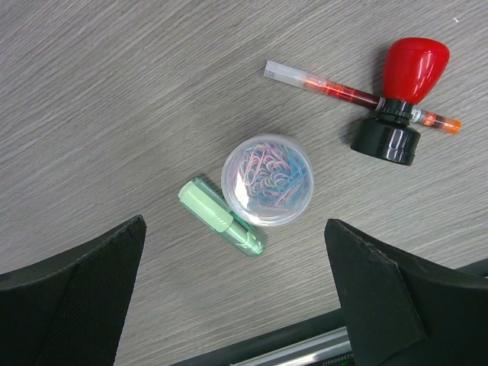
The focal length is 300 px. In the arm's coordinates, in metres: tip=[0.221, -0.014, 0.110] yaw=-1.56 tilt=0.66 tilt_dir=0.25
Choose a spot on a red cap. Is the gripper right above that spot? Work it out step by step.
Red cap: pixel (415, 64)
Spot straight below the gripper: (253, 192)
Error right in the image: about 0.097 m
Error up in the image: about 0.082 m
Image right, in the arm's axes = (cos(yaw), sin(yaw)) = (cos(-1.56), sin(-1.56)) = (0.011, -1.000)
Image up, in the arm's axes = (-sin(yaw), cos(yaw)) = (1.000, 0.011)
Move = error right * image right + error up * image up = 0.097 * (0.011, -1.000) + 0.082 * (1.000, 0.011) = (0.083, -0.096) m
Goal = tip + move = (0.221, -0.014) + (0.083, -0.096) = (0.304, -0.110) m
Distance to move = sqrt(0.083^2 + (-0.096)^2) = 0.127 m
Lined up (within 0.02 m)? 0.127 >= 0.02, so no
